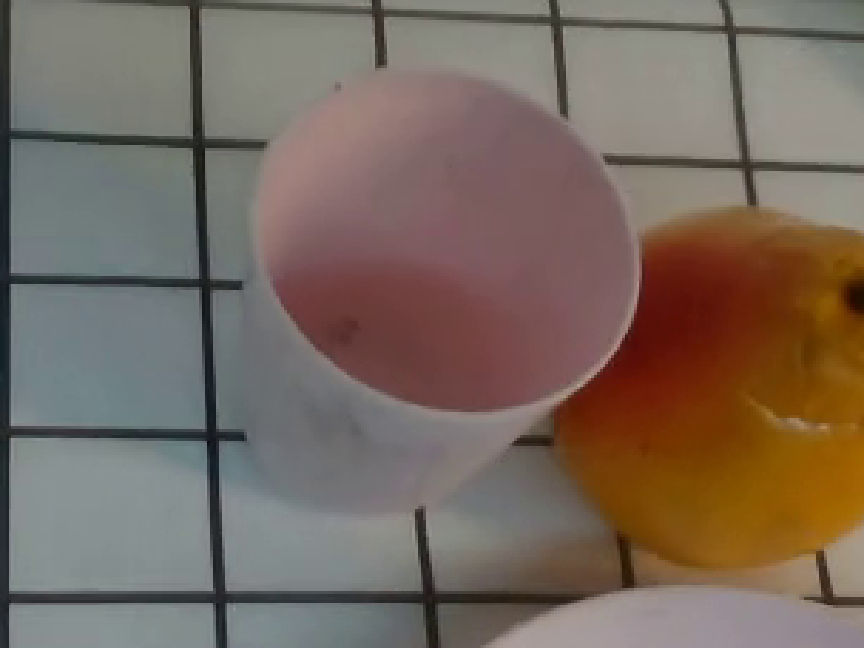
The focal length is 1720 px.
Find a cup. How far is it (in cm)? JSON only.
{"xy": [441, 285], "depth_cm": 42.0}
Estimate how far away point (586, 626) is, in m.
0.398
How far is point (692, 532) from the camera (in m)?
0.387
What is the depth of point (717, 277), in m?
0.362
